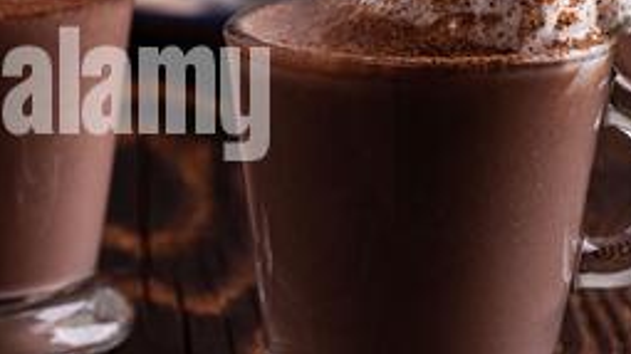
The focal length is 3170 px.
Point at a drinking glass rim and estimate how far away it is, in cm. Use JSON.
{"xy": [397, 60], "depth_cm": 64.5}
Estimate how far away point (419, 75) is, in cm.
64.5
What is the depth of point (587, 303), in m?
0.772
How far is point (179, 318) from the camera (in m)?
0.764
